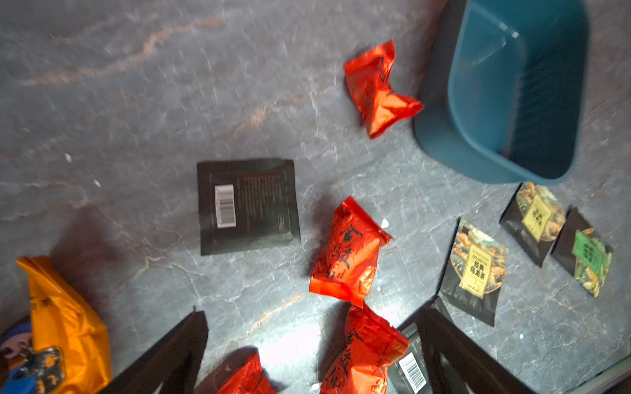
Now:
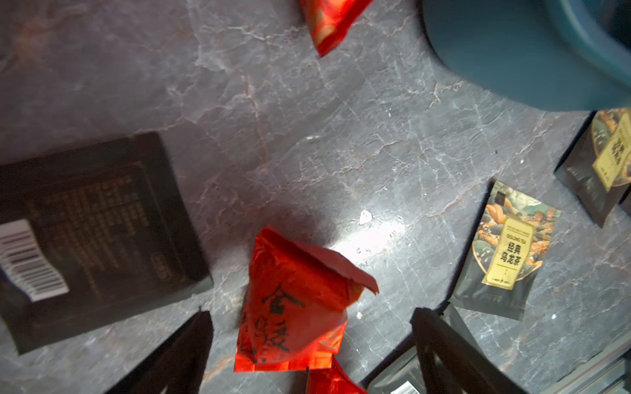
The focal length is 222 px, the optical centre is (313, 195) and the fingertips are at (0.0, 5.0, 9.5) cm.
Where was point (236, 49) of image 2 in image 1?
[331, 132]
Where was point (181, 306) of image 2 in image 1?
[281, 252]
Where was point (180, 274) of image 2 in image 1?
[288, 230]
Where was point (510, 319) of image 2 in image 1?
[486, 325]
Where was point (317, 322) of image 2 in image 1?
[367, 246]
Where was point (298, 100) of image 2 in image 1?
[355, 157]
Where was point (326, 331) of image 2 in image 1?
[369, 259]
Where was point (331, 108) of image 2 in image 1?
[370, 163]
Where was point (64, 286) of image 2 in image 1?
[234, 222]
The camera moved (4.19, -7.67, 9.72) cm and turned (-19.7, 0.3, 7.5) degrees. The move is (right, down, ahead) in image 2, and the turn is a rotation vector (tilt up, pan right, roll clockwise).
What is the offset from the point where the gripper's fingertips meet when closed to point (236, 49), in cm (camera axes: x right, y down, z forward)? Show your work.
In image 1: (331, 132)
Lens distortion: small
Without the rotation = (331, 132) rotated by (19.7, -0.3, -7.5) degrees = (317, 34)
Disparity in x = 317 - 236 = 81 px
Pixels from centre = 317 - 313 = 4 px
Depth = (focal length * move right - pixels from centre * move ahead) / disparity = (222 * 4.19 - 4 * 9.72) / 81 = (930.18 - 38.88) / 81 = 891.3 / 81 = 11.0 cm
Right of the camera ~ -3.8 cm
Down from the camera ~ -6.8 cm
Offset = (right, down, depth) - fingertips = (-3.8, -6.8, 11.0) - (0.0, 5.0, 9.5) = (-3.8, -11.8, 1.5) cm
Is that point where the fingertips would close? no
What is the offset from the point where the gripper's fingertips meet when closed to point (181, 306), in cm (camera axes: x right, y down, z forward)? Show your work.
In image 1: (281, 252)
Lens distortion: small
Without the rotation = (281, 252) rotated by (19.7, -0.3, -7.5) degrees = (283, 178)
Disparity in y = 178 - 306 = -128 px
Pixels from centre = 178 - 195 = -17 px
Depth = (focal length * move down - pixels from centre * move ahead) / disparity = (222 * (-7.67) - (-17) * 9.72) / (-128) = (-1702.74 - (-165.24)) / (-128) = -1537.5 / (-128) = 12.0 cm
Right of the camera ~ -7.1 cm
Down from the camera ~ 5.6 cm
Offset = (right, down, depth) - fingertips = (-7.1, 5.6, 12.0) - (0.0, 5.0, 9.5) = (-7.1, 0.6, 2.5) cm
Is that point where the fingertips would close? no
